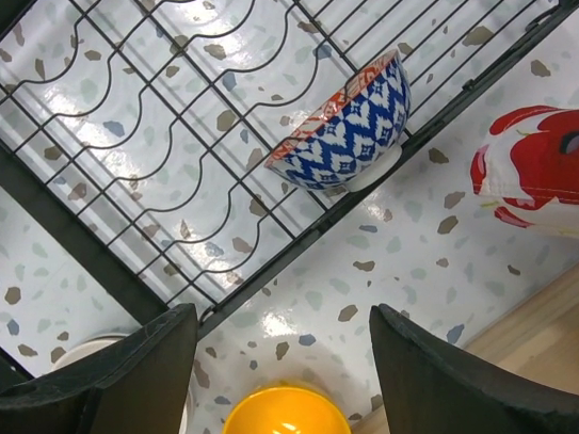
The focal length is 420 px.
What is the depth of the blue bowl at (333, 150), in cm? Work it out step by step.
Physical size ≈ 9.2 cm
Opposite edges: (300, 186), (410, 88)
Apparent size = √((410 - 300)² + (186 - 88)²) = 147 px
Distance = focal length · physical size / apparent size = 420 · 9.2 / 147 = 26.3 cm
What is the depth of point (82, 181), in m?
0.371
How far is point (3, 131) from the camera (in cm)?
36.1
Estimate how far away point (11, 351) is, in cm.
40.3
